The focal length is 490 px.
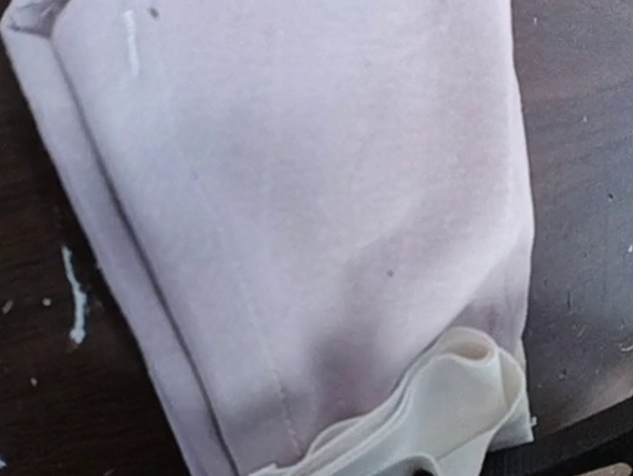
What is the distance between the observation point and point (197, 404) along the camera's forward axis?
0.080 metres

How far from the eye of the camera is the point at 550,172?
0.123 meters

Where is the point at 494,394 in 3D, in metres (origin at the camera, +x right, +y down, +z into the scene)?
(0.040, 0.034, 0.101)

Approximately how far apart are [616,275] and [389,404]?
4.40 inches

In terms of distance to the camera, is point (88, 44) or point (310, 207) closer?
point (88, 44)

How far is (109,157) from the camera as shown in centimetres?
6.7

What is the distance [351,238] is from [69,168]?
4.9cm

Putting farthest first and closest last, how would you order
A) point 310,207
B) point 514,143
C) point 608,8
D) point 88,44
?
1. point 608,8
2. point 514,143
3. point 310,207
4. point 88,44

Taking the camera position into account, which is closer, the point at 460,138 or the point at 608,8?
the point at 460,138

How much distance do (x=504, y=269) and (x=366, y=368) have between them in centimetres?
4.3

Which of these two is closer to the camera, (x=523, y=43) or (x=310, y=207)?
(x=310, y=207)

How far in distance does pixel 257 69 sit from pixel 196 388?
2.11 inches

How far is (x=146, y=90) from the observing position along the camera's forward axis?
0.067 metres

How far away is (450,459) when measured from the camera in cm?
9.5

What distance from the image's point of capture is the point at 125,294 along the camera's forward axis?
0.238 feet

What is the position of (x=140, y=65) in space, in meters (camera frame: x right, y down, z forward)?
(-0.025, -0.026, 0.066)

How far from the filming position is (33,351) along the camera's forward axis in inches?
2.68

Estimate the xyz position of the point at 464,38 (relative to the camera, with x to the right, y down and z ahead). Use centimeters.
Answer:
(3.1, -4.2, 9.5)

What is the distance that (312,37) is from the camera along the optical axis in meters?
0.079

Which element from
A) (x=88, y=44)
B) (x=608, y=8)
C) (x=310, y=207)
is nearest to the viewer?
(x=88, y=44)

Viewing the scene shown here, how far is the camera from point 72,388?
0.236ft

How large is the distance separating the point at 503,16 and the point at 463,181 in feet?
0.136

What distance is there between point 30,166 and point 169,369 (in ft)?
0.130
